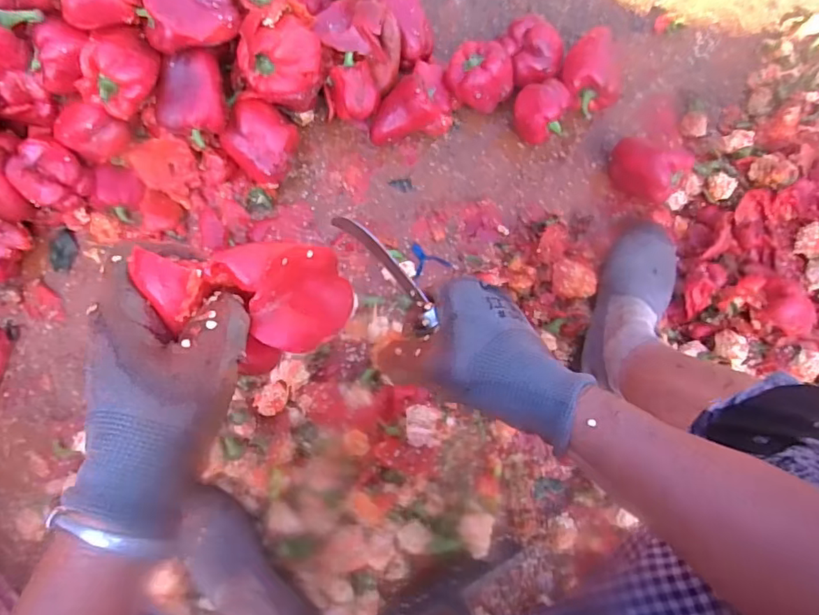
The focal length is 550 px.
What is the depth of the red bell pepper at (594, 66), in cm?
77.9
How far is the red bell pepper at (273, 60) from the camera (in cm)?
66.7
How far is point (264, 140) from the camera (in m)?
0.688
